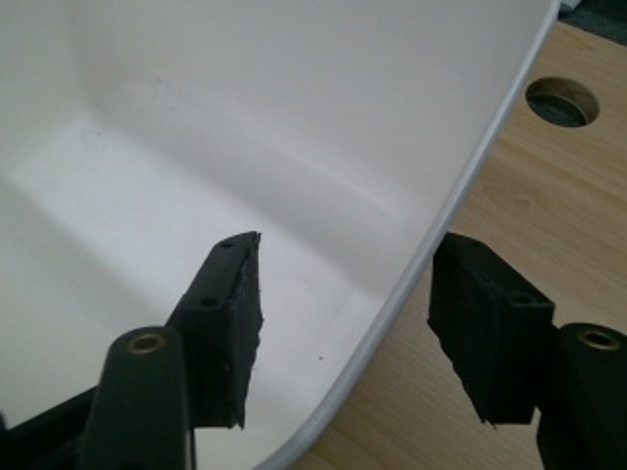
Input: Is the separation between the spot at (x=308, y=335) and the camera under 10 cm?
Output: no
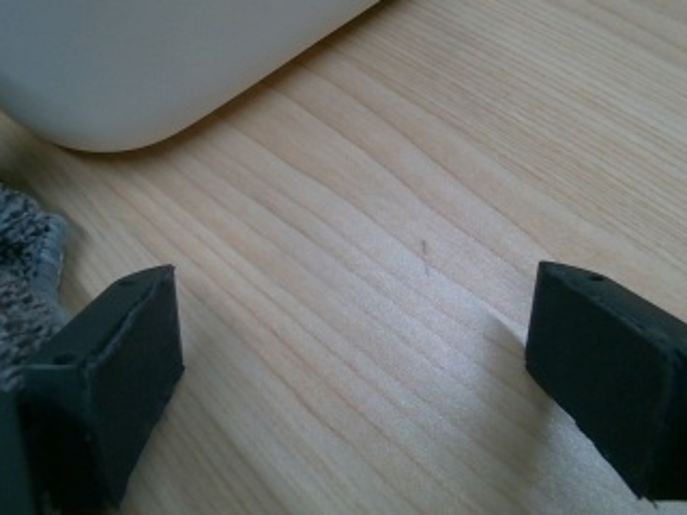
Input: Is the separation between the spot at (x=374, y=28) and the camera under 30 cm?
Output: yes
